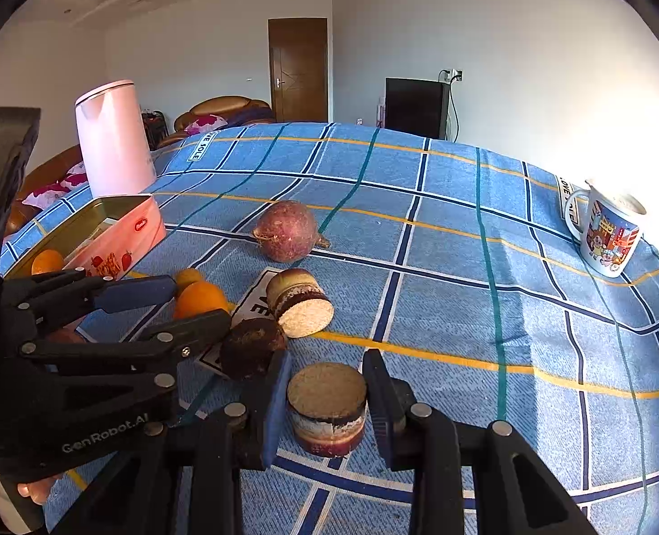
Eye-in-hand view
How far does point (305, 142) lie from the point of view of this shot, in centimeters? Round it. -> About 39 cm from the camera.
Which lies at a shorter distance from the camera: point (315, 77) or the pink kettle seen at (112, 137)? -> Closer: the pink kettle seen at (112, 137)
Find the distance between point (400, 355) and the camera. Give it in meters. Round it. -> About 0.15 m from the camera.
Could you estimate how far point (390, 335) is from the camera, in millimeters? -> Roughly 160 mm from the viewpoint.
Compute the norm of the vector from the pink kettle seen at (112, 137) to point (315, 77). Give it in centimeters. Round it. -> About 429 cm apart.
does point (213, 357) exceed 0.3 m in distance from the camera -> No.
